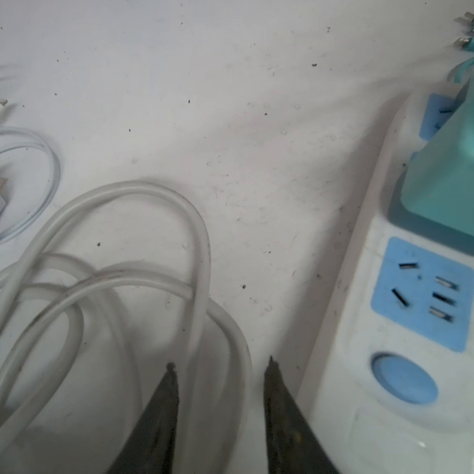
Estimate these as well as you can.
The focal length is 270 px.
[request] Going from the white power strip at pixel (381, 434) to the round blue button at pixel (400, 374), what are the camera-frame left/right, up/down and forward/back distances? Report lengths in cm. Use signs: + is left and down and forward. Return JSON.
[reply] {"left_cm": -1.0, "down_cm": -1.6, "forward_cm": 0.5}
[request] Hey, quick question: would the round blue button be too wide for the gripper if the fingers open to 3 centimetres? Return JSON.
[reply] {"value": false}
